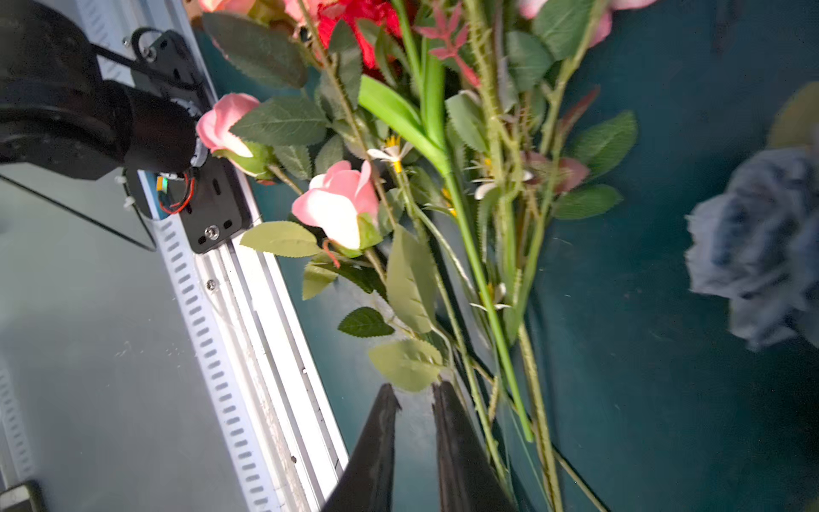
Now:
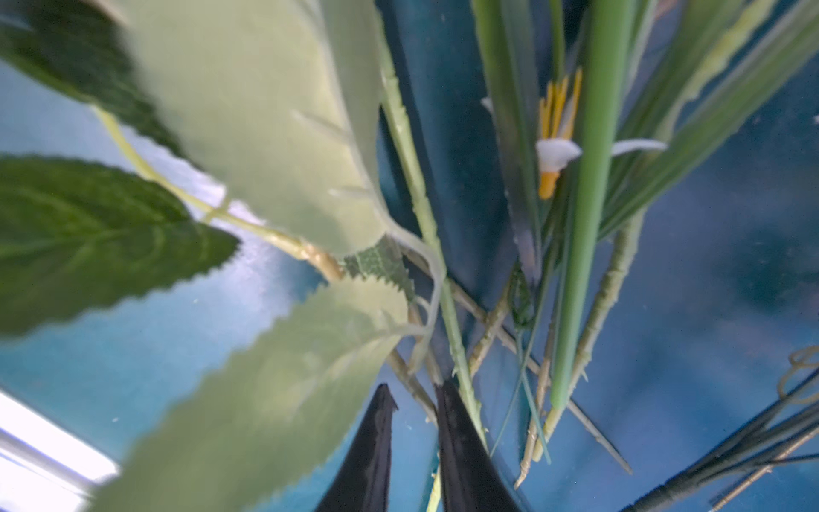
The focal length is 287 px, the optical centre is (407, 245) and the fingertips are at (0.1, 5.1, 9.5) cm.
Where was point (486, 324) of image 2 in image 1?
[492, 386]
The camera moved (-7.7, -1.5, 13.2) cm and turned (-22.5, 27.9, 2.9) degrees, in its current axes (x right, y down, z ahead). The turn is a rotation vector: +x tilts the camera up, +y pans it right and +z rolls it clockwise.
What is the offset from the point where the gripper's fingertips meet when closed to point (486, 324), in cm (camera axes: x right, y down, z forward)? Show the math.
In image 1: (492, 386)
Lens distortion: small
Corrected for the turn = (492, 386) rotated by (22.5, -27.9, -2.9) degrees = (350, 260)
Shift in x = 350 − 486 = -136 px
Pixels from centre = 350 − 407 = -57 px
Depth = (focal length × move right − pixels from centre × move ahead) / shift = (287 × (-7.7) − (-57) × 13.2) / (-136) = (-2209.9 − (-752.4)) / (-136) = -1457.5 / (-136) = 10.7 cm
Right of the camera ≈ 2.9 cm
Down from the camera ≈ 2.7 cm
Offset = (right, down, depth) − fingertips = (2.9, 2.7, 10.7) − (0.1, 5.1, 9.5) = (2.8, -2.4, 1.2) cm
If I closed now, would that point be between the fingertips? no
